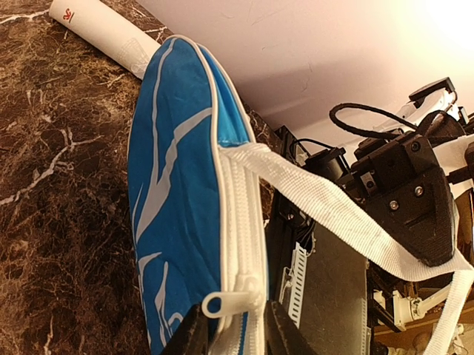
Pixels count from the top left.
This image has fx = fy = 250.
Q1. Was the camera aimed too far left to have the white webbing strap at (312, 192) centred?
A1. yes

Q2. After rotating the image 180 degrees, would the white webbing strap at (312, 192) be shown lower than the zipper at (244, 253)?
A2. yes

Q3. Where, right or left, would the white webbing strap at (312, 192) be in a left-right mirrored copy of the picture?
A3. left

